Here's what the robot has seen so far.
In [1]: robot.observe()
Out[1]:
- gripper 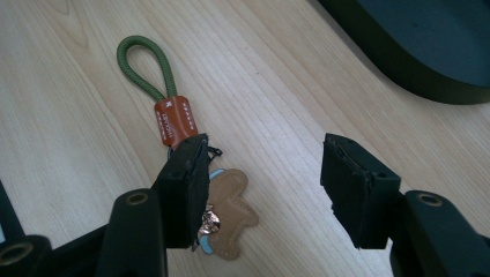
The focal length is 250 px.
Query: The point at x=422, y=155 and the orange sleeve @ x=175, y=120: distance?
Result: about 17.7cm
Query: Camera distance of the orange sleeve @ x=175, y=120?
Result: about 17.4cm
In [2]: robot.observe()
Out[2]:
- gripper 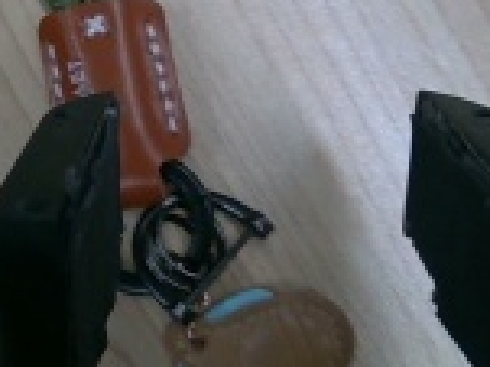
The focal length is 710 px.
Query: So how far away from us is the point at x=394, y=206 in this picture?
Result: about 14.4cm
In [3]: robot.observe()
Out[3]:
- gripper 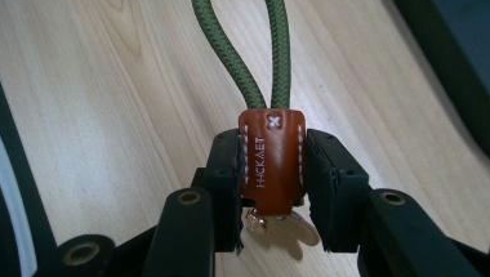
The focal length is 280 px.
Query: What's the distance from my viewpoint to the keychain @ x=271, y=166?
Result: about 9.5cm
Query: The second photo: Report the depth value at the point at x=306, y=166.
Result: about 14.4cm
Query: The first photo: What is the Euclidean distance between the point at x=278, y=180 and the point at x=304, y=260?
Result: about 5.4cm
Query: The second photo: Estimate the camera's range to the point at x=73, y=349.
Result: about 7.5cm
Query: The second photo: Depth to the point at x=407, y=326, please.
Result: about 14.4cm
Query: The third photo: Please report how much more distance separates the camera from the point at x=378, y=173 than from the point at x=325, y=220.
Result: about 10.1cm
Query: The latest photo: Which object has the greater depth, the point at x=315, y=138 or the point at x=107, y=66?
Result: the point at x=107, y=66
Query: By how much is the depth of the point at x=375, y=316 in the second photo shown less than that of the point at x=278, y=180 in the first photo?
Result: 3.1cm
